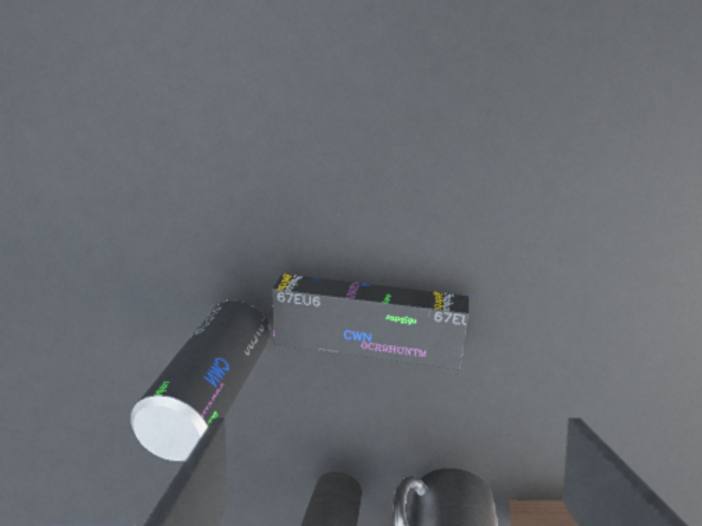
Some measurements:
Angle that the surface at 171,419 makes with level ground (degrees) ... 0 deg
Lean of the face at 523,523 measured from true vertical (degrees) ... 0 deg
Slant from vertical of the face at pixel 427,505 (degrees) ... 3 deg
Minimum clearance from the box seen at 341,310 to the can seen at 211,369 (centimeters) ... 1cm
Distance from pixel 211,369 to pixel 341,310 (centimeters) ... 10cm
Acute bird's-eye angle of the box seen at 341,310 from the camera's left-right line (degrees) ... 2 deg
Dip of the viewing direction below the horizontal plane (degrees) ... 63 deg
